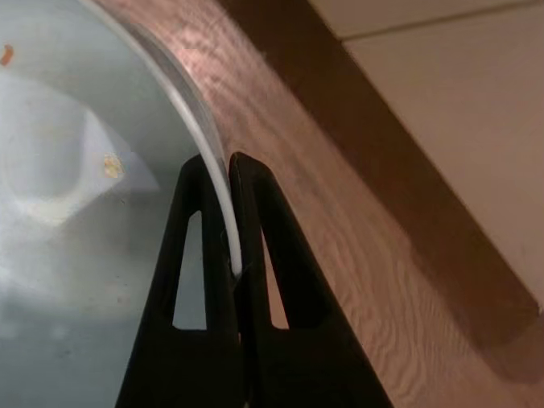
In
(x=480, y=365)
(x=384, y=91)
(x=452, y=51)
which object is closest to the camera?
(x=452, y=51)

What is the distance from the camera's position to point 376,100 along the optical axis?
714mm

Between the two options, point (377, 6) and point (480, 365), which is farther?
point (480, 365)

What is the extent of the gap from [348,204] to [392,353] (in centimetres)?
23.4

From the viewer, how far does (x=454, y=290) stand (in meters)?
0.81

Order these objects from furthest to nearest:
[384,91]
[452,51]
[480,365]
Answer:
[480,365] > [384,91] > [452,51]

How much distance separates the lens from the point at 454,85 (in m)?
0.46

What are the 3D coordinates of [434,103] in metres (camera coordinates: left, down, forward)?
(-0.146, -0.093, 0.506)

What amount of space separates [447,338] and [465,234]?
0.16m

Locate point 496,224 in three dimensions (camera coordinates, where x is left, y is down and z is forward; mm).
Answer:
(-243, 22, 622)

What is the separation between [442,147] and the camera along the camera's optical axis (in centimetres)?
56.5

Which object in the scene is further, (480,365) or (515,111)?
(480,365)

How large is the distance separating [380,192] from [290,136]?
15.3 centimetres

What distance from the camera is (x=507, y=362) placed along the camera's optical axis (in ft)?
2.83

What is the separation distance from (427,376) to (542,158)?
0.47 metres

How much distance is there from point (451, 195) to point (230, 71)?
14.38 inches

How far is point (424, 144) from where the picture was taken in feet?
1.95

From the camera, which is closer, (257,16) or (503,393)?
(257,16)

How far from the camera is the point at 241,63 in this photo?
0.65 meters

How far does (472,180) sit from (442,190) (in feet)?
0.66

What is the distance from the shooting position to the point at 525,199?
0.52 metres

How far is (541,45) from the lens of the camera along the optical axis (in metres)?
0.34

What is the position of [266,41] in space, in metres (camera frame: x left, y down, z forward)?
(0.009, -0.204, 0.652)
